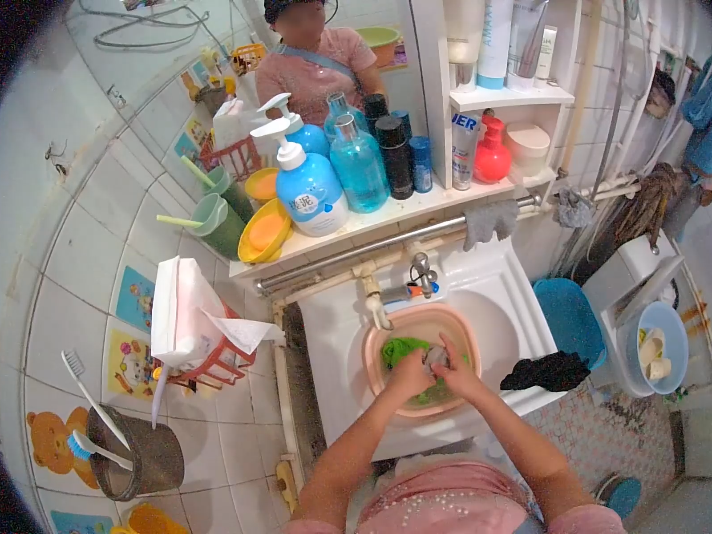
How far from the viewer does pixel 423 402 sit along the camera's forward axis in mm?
612

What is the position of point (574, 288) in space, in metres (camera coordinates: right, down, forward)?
(0.964, 0.080, 0.932)

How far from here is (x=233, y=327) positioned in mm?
270

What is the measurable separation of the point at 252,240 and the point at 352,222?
0.164 meters

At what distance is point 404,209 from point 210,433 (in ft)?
1.532

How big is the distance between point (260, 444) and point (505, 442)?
1.422 feet

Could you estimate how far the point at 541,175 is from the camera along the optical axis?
14.85 inches

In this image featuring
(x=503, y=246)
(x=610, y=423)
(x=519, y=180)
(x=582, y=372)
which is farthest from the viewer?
(x=610, y=423)

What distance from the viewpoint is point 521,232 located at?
71.6cm

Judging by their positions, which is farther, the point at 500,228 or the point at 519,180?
the point at 500,228

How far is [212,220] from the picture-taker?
1.203 feet

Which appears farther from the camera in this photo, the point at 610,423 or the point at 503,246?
the point at 610,423

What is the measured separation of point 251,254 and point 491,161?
0.415m

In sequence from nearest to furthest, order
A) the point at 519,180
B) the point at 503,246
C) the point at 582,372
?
the point at 519,180
the point at 582,372
the point at 503,246

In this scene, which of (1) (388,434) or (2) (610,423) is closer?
(1) (388,434)

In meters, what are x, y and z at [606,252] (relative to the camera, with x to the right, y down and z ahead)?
(1.049, -0.081, 0.797)

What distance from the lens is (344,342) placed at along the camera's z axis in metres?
0.676

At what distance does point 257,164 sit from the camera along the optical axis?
0.589 meters

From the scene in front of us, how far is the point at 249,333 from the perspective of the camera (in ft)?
0.898

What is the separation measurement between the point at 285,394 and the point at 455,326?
439mm

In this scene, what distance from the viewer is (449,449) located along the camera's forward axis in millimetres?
463

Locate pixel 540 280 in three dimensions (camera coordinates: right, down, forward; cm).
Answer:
(78.3, 4.8, 97.9)

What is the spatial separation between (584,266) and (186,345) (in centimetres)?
134.6
